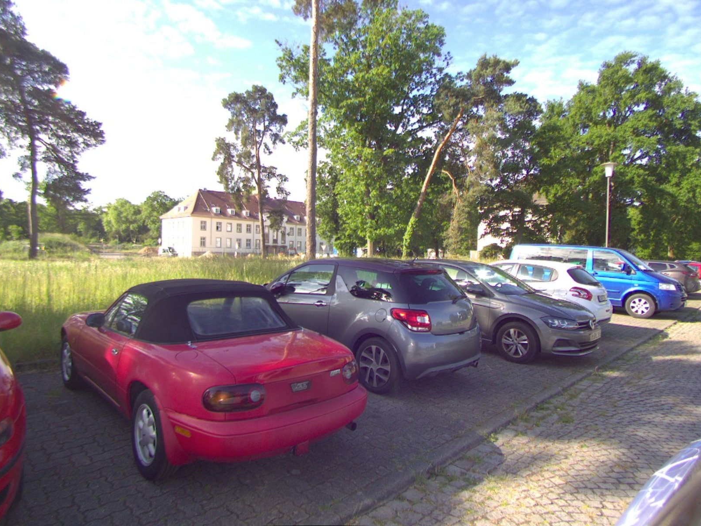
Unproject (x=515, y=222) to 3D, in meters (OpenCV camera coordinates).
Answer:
(18.43, -4.45, 50.42)

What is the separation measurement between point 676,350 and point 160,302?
8536 mm

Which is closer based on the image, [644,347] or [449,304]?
[449,304]

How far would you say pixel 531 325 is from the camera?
669 centimetres

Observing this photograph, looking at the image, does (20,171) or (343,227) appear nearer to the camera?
(20,171)

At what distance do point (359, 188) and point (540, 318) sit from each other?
3909 centimetres

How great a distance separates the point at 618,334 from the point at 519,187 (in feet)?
137

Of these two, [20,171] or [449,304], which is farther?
[20,171]

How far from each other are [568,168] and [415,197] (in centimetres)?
1692

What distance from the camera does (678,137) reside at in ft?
195

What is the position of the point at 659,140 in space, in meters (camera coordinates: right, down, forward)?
(34.61, -13.33, 51.53)

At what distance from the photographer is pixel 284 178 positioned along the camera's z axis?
178 feet

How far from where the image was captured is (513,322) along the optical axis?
6796 mm

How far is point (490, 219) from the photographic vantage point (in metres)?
51.9

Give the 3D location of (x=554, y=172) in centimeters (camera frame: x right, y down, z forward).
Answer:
(2473, -1067, 5477)

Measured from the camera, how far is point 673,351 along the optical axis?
780 cm

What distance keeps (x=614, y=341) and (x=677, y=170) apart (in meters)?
55.7

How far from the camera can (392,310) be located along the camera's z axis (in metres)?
4.82

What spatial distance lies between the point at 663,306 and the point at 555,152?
5295cm

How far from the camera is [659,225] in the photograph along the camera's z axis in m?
54.4

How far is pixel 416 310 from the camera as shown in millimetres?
4840

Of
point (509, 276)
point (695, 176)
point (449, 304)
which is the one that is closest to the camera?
point (449, 304)

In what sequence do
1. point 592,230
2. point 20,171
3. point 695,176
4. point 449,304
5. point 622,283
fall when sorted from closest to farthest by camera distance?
point 449,304 < point 622,283 < point 20,171 < point 695,176 < point 592,230
